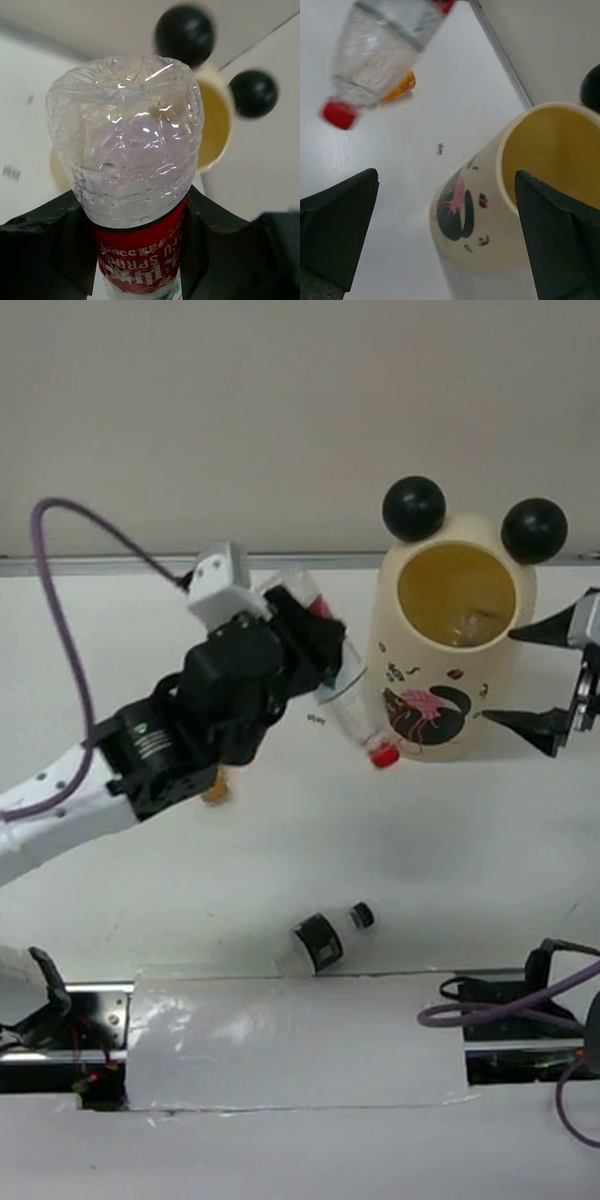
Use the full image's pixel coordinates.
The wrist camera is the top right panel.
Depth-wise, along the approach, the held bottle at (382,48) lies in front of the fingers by 10.0 centimeters.
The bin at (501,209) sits 16.3 centimeters from the gripper's fingertips.
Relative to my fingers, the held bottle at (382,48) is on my left.
